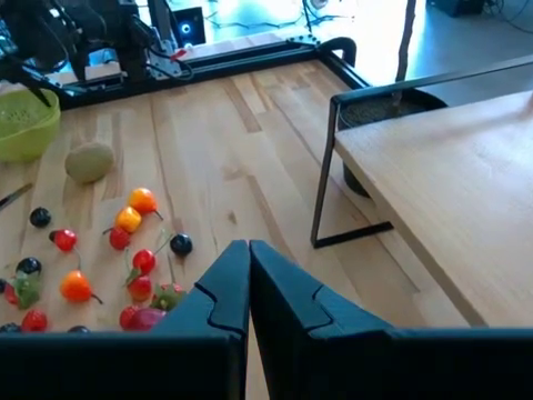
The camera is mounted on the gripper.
<question>Would a rightward sideways sweep of the gripper, in the camera's view, be the direction that could clip the dull-green kiwi-like ball?</question>
<answer>No.</answer>
<question>From the camera's view, a person staring at the red strawberry at 127,315 hears 'look at the fruit at 40,217'. Which way do they turn, left or right?</question>
<answer>Left.</answer>
<question>If a hand at the photo's centre reaches for the dull-green kiwi-like ball, does it go left or right?</question>
<answer>Left.</answer>
<question>The gripper is over the red strawberry at 127,315 and must go to the fruit at 40,217. Which way across the image should it move, right or left?</question>
<answer>Left.</answer>
